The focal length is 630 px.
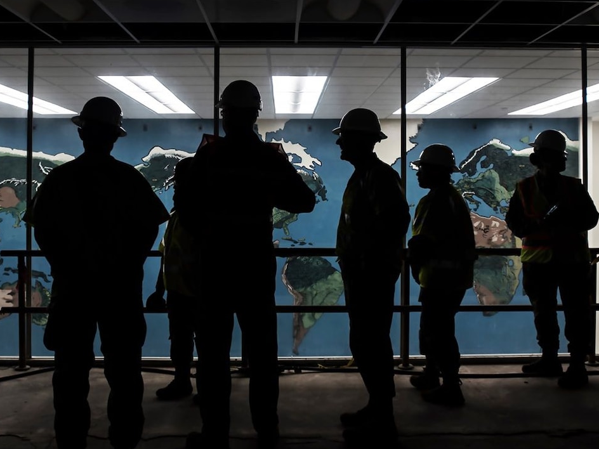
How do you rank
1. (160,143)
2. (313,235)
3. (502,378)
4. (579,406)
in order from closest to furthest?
1. (579,406)
2. (502,378)
3. (160,143)
4. (313,235)

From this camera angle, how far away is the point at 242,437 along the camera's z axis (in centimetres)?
367

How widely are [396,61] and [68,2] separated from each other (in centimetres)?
294

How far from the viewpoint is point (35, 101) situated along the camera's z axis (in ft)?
25.5

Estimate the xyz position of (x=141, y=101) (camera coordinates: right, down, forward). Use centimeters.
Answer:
(-184, -144, 743)

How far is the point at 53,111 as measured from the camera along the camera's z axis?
803 centimetres

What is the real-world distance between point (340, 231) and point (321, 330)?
4.11 metres

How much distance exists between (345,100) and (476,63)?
70.8 inches

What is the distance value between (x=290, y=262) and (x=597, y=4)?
4.37 m

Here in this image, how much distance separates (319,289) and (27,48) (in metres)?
4.07

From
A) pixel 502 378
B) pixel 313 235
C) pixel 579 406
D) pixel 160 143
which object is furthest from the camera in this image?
pixel 313 235

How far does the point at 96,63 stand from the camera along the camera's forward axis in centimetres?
614

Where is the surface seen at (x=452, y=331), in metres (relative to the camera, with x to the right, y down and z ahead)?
(1.06, 0.75, 4.40)

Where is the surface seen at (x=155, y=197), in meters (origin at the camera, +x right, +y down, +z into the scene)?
(-0.67, -0.12, 2.95)

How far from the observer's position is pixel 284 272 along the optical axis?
8206mm

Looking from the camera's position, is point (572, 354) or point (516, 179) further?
point (516, 179)

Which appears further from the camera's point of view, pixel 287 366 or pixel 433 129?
pixel 433 129

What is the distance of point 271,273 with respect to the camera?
11.0 feet

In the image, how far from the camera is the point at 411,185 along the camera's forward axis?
23.9 ft

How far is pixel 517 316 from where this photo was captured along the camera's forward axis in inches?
235

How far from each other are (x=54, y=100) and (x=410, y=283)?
4800 mm

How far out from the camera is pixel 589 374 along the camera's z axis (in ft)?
17.4

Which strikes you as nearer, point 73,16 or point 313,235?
point 73,16
